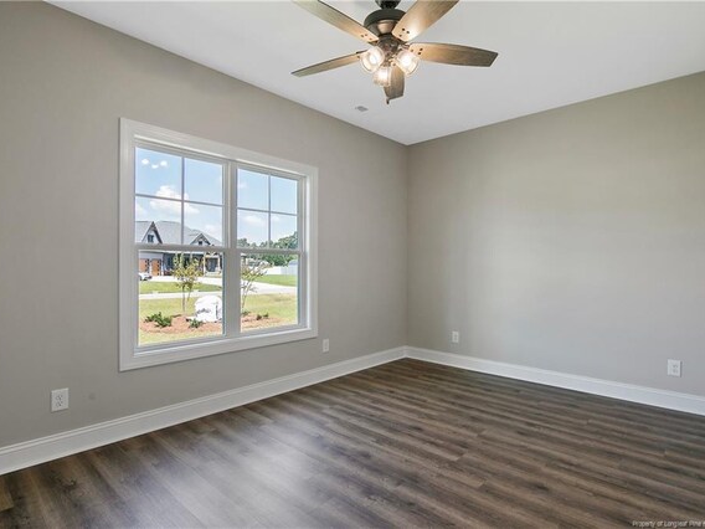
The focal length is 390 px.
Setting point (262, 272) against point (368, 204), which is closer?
point (262, 272)

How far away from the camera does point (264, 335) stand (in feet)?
12.3

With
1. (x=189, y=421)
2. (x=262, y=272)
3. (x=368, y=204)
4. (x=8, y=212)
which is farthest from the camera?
(x=368, y=204)

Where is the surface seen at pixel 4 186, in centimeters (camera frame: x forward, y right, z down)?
(241, -205, -46)

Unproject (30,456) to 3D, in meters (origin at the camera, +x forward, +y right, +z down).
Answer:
(2.48, -1.96, 1.17)

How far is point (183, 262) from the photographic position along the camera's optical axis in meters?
3.31

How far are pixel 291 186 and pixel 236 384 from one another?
1.99m

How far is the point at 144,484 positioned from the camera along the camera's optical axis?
2.24m

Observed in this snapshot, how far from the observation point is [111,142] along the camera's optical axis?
2.81m

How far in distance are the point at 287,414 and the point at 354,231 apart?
218 cm

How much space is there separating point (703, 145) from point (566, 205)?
1.12 meters

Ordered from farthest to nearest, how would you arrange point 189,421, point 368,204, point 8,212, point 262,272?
point 368,204 → point 262,272 → point 189,421 → point 8,212

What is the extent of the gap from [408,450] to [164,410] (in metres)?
1.86

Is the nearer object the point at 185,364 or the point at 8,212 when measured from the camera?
the point at 8,212

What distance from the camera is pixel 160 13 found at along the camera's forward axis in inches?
103

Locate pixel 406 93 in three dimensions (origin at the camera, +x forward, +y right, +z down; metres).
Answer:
(3.68, 0.51, -1.60)

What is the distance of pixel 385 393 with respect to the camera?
149 inches

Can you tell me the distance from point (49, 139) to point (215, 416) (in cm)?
228

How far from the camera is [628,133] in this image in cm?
350

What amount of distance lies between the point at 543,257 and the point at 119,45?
4103 mm

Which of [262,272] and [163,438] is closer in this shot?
[163,438]

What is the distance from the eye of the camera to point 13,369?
245 cm

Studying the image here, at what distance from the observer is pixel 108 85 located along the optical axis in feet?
9.19
